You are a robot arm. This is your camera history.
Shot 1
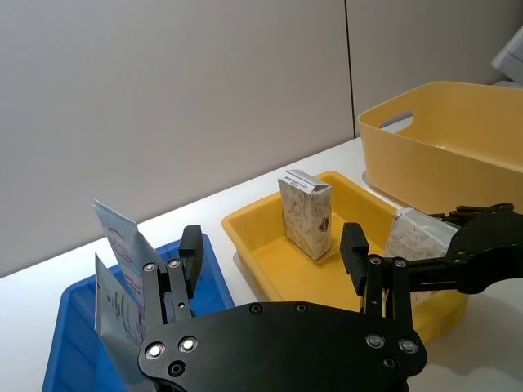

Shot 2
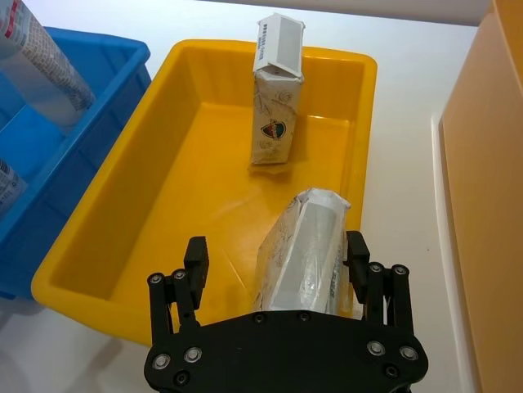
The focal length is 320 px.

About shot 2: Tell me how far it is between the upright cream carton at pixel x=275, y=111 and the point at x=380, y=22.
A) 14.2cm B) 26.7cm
B

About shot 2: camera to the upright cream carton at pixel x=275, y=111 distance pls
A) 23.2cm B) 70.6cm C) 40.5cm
A

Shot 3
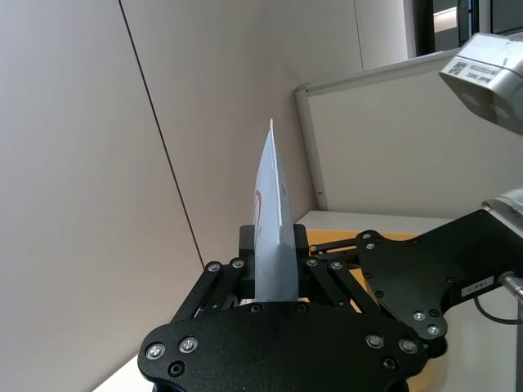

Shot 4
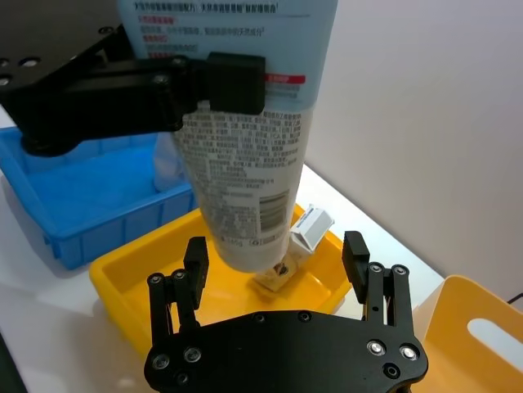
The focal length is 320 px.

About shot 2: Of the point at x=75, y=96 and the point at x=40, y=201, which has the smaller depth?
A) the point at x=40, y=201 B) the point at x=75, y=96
A

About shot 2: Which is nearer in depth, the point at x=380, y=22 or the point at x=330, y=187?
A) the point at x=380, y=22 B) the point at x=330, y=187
B

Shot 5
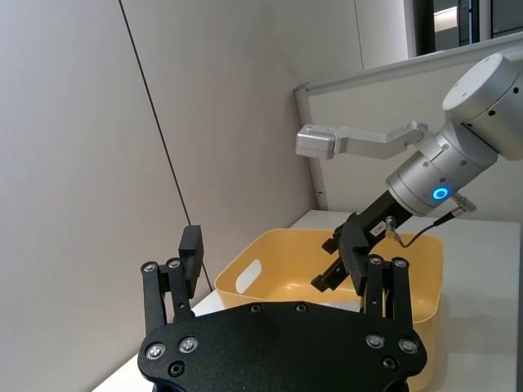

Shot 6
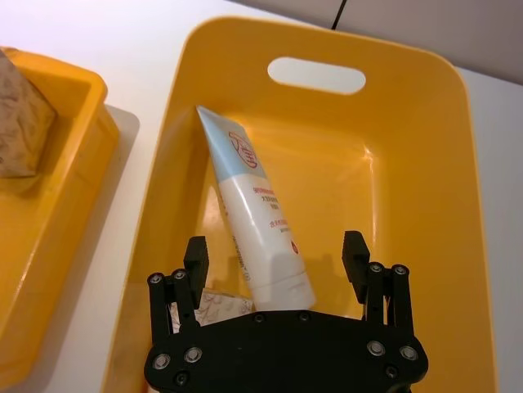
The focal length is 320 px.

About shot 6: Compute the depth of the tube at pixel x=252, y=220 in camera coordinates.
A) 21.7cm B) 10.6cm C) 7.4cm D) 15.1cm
A

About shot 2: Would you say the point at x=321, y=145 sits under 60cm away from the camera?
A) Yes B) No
A

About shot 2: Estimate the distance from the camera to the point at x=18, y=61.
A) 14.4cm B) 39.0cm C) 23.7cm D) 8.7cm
C

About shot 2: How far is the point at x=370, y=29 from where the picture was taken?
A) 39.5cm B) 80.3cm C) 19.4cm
A

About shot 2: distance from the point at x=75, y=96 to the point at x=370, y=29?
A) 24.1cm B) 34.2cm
B

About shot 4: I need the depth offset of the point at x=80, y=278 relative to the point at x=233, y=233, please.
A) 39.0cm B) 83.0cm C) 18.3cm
C

